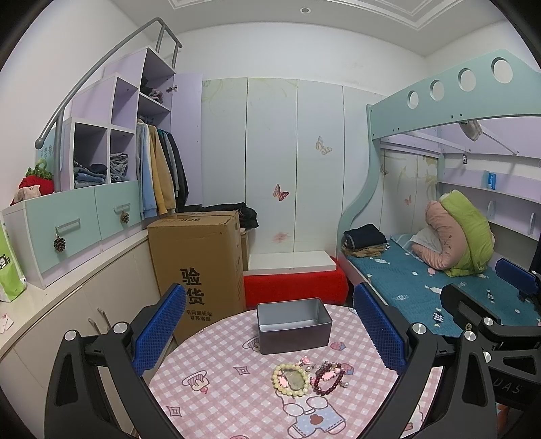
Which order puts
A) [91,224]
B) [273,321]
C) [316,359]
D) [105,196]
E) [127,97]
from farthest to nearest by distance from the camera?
[127,97] → [105,196] → [91,224] → [273,321] → [316,359]

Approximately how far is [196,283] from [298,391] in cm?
85.3

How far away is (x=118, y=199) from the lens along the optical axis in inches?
32.19

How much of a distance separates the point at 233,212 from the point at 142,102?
0.990 meters

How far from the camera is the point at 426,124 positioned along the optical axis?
0.826 metres

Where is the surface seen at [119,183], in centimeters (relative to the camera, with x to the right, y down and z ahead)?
(-75.8, -21.3, 82.2)

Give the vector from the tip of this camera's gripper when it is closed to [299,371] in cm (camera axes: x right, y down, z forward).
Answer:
(5.1, 23.0, 18.1)

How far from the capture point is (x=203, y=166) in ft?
5.109

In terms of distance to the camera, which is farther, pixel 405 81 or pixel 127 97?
pixel 405 81

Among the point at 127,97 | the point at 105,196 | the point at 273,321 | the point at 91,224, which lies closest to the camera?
the point at 273,321

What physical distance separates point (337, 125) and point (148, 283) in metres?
1.746

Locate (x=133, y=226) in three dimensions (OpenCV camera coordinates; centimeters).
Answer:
(-75.8, 0.2, 96.7)

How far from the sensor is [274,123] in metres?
1.509

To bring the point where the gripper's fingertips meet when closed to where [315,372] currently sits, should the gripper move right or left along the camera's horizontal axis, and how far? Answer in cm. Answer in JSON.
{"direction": "right", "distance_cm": 8.1}

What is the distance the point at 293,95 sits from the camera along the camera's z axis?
4.771 feet

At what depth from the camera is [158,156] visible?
107.5cm

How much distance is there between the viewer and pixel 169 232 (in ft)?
3.048

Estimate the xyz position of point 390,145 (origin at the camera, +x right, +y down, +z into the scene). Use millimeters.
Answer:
(1047, -720, 1536)

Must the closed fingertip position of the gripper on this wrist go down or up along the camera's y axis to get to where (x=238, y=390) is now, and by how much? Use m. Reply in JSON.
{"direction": "down", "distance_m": 0.248}

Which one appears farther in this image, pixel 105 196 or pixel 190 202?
pixel 190 202

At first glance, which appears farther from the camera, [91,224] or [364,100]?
[364,100]

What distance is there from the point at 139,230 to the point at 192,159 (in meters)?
0.712

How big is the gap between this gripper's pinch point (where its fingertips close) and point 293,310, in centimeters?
36.2

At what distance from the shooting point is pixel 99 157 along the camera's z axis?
71.1 cm

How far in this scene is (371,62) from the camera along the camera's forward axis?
1.369 meters

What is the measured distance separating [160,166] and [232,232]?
61.5cm

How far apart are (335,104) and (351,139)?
1.081ft
